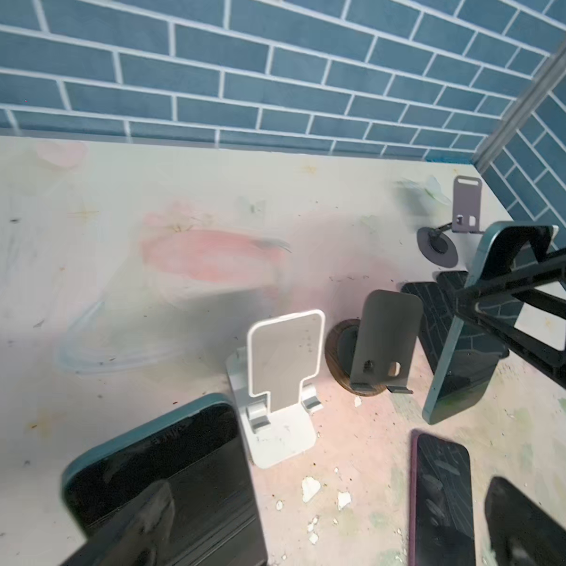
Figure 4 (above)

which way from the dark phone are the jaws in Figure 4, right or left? left
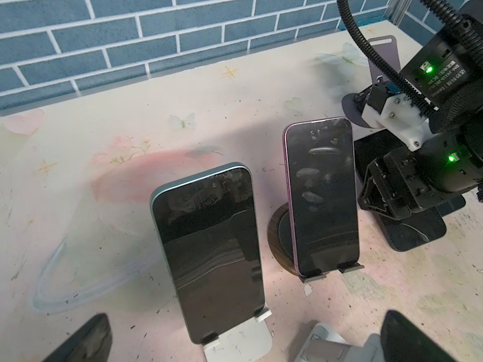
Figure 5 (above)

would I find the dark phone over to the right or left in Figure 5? right
